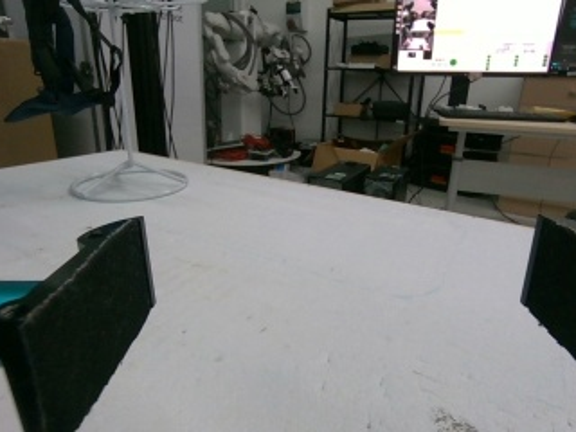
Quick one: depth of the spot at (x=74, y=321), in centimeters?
Roughly 6.2 centimeters.

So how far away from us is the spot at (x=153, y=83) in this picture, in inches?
I'd estimate 47.5 inches.

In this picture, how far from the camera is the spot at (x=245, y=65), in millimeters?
2791 millimeters.

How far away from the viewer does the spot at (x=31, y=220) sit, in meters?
About 0.373 meters.

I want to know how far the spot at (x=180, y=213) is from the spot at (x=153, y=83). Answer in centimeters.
95.1 centimeters or so.

